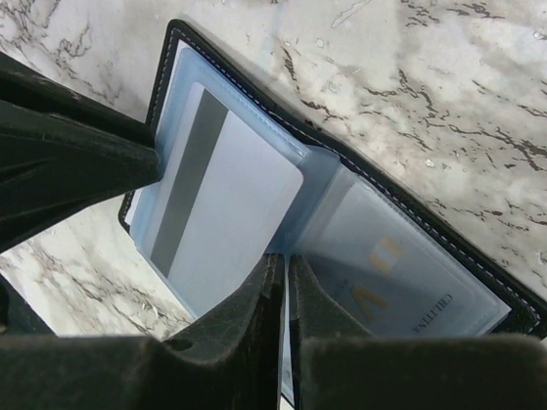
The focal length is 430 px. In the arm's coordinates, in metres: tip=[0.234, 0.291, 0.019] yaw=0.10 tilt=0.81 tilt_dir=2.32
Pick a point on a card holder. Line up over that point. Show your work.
Card holder: at (266, 188)
Spot straight below the gripper: (299, 256)
Error right in the picture ≈ -0.005 m
Error up in the picture ≈ 0.028 m
Picture right, in the arm's axes = (cos(yaw), sin(yaw)) = (cos(0.10), sin(0.10)) = (0.995, 0.100)
Picture up, in the arm's axes = (-sin(yaw), cos(yaw)) = (-0.100, 0.995)
Move = error right × picture right + error up × picture up = -0.005 × (0.995, 0.100) + 0.028 × (-0.100, 0.995) = (-0.008, 0.027) m
Goal = tip + move = (0.234, 0.291) + (-0.008, 0.027) = (0.226, 0.318) m
Distance to move = √((-0.008)² + 0.027²) = 0.028 m
Lined up to begin with (within 0.02 m)? 0.028 ≥ 0.02, so no
